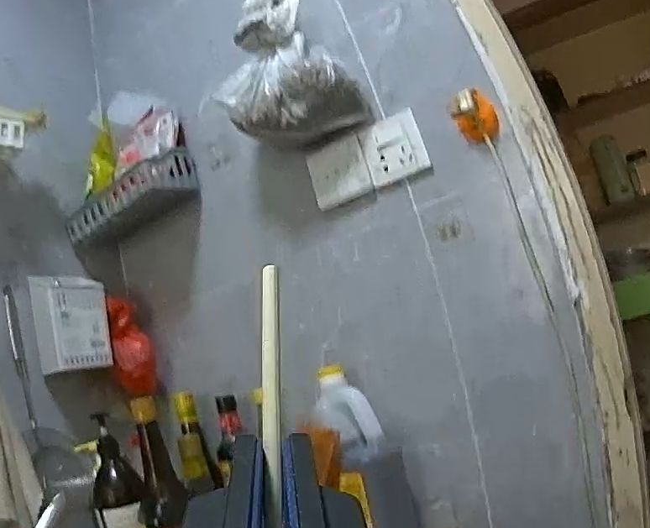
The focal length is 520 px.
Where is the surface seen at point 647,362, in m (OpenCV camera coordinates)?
(1.157, 0.311, 1.556)

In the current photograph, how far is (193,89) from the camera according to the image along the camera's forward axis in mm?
887

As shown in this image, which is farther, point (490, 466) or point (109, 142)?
point (109, 142)

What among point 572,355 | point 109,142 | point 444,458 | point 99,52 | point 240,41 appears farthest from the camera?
point 99,52

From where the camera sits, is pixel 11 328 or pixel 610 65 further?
pixel 610 65

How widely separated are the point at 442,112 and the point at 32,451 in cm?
78.1

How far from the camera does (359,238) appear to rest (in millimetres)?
705

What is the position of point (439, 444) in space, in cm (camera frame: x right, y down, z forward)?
(15.2, 22.8, 62.7)

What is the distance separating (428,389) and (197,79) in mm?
660

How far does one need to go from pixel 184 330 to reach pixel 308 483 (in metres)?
0.807

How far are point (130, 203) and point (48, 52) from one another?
1.655 ft

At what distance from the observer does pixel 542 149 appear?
23.49 inches

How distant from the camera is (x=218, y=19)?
86.7 cm

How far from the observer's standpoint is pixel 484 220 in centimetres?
62.2

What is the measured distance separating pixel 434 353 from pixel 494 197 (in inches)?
8.28

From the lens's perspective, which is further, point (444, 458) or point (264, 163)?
point (264, 163)

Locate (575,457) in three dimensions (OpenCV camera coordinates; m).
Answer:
(0.310, 0.222, 0.542)

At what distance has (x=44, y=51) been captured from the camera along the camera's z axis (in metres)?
0.950

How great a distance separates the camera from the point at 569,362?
560mm

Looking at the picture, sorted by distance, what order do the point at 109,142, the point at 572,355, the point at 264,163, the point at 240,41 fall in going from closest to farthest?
the point at 572,355, the point at 240,41, the point at 264,163, the point at 109,142

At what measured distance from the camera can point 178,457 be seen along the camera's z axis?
2.416 feet

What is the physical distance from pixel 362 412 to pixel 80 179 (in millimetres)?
719

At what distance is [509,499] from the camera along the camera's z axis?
57.4cm
